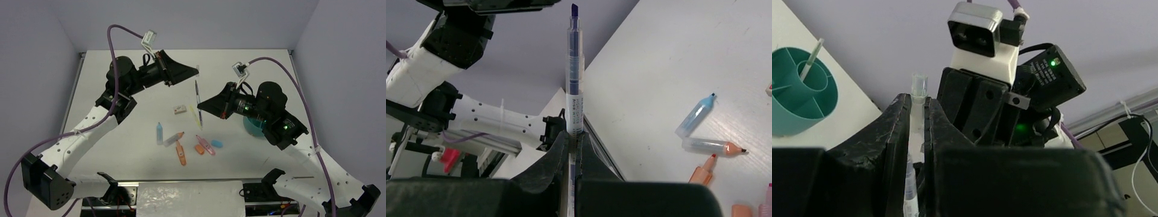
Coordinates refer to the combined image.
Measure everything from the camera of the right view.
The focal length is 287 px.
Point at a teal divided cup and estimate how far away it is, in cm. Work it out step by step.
Pixel: (790, 90)
Endpoints: (774, 50), (802, 130)
Span in the image = sqrt((802 - 774)**2 + (130 - 50)**2) = 85 px
True span ~ 15.0 cm
Distance from the camera = focal length * true span / span in the image = 287 * 15.0 / 85 = 50.6 cm
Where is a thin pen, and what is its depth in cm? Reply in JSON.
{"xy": [810, 60], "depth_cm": 50.5}
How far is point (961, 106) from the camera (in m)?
0.241
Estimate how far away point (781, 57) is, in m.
0.524
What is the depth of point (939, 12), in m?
0.710
